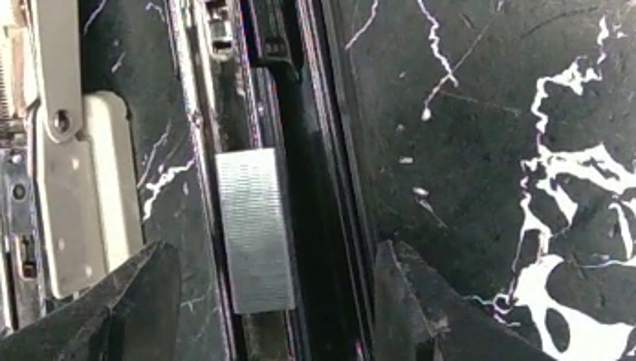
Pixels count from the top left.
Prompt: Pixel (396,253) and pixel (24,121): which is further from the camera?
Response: pixel (24,121)

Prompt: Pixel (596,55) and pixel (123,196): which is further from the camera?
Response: pixel (123,196)

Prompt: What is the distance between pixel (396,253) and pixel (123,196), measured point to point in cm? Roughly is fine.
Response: around 9 centimeters

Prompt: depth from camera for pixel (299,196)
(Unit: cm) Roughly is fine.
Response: around 18 centimeters

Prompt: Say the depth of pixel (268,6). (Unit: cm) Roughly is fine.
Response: around 17 centimeters

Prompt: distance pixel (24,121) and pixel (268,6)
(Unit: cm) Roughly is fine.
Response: around 7 centimeters

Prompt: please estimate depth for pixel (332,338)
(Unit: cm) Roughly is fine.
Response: around 18 centimeters

